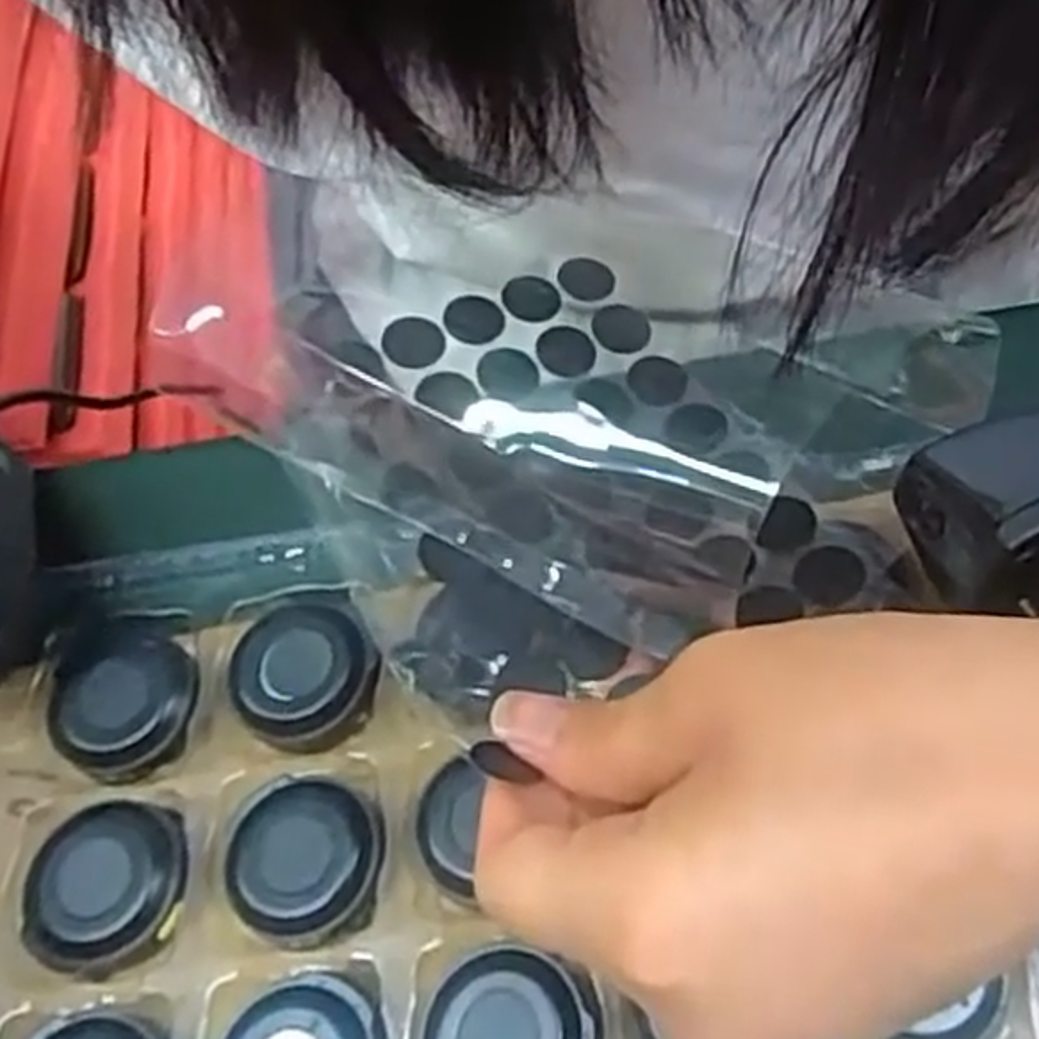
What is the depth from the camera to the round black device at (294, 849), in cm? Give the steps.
Opposite edges: (302, 780), (302, 937)
True size across the line of sight ≈ 3.0 cm
Apparent size = 937 − 780 = 157 px
Focal length ≈ 1230 px
Depth = focal length × true size ÷ apparent size = 1230 × 3.0 ÷ 157 = 23.5 cm
